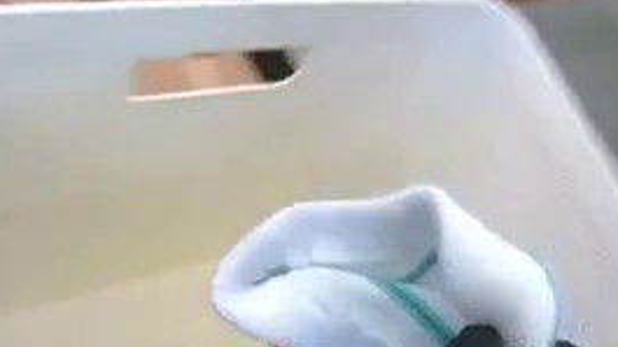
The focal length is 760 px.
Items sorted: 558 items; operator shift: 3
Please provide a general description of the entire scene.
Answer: The photo shows the inside of a pale container with a cut-out opening near the top of one side. In the lower part of the view there is a white fabric item with a green stripe, with small dark shapes at the bottom edge. The image is rather blurry.
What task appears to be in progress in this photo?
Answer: A piece of fabric appears to be being handled in or over a container, possibly to put it in or take it out.
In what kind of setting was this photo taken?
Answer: The view is into a light-coloured bin or basket with plain, smooth walls.
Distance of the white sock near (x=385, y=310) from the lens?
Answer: Roughly 0.117 m.
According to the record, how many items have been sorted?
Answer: The record states that 558 items have been sorted.
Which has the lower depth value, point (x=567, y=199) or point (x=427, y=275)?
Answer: Going with point (x=427, y=275).
